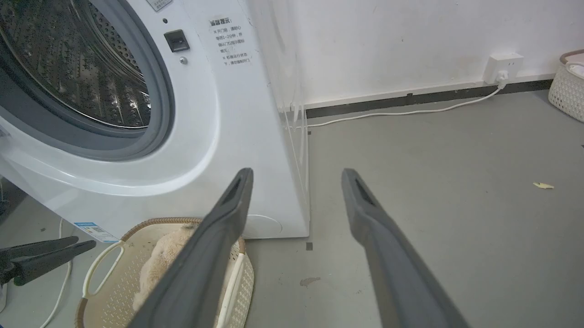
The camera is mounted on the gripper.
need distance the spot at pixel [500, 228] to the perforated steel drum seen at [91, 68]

They're about 96.8 centimetres apart.

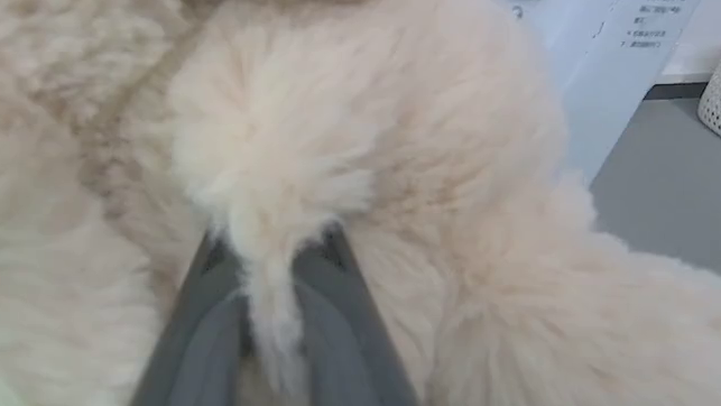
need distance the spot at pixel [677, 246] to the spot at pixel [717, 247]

They're about 7.7 centimetres apart.

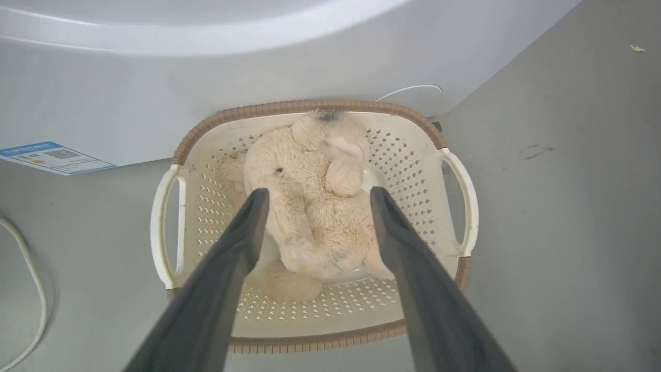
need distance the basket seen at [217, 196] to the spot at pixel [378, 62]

They're about 25.2 centimetres apart.

